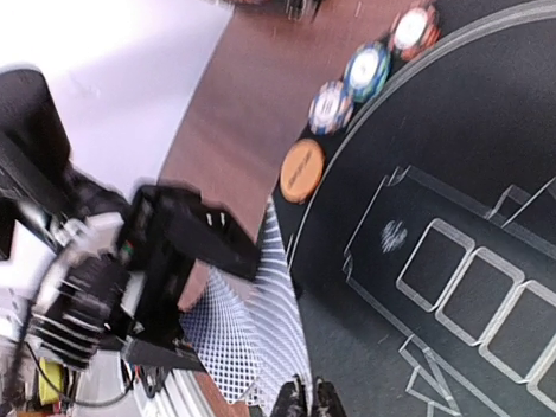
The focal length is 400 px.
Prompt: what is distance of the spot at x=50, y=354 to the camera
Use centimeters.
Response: It's 13.1 centimeters away.

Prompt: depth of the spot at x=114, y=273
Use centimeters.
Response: I'd say 16.1 centimeters.

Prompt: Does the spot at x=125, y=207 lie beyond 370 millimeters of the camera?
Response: no

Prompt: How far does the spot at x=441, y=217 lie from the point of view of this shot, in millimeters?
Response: It's roughly 230 millimeters from the lens.

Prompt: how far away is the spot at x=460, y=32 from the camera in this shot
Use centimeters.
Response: Maybe 24.1 centimeters.

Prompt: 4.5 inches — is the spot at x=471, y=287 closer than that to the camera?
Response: no

